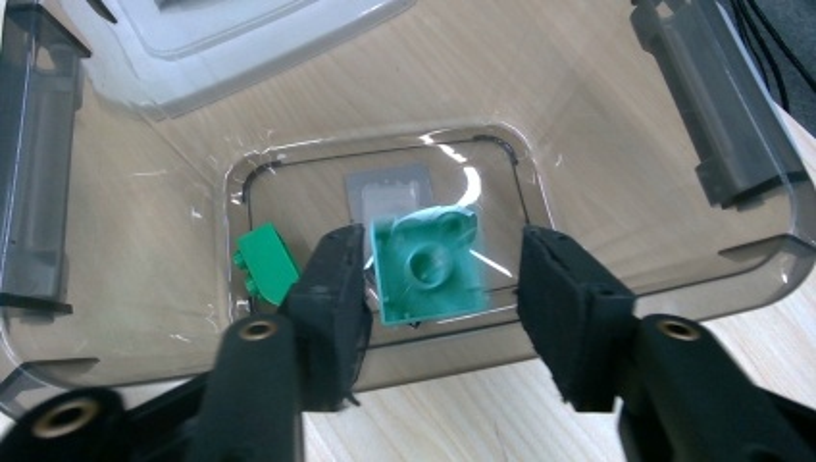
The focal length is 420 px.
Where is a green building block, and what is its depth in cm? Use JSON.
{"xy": [262, 256], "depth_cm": 20.5}
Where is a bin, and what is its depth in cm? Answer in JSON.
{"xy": [576, 116], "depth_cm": 28.4}
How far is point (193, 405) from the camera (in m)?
0.062
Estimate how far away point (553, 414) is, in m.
0.223
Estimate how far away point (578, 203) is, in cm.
26.3
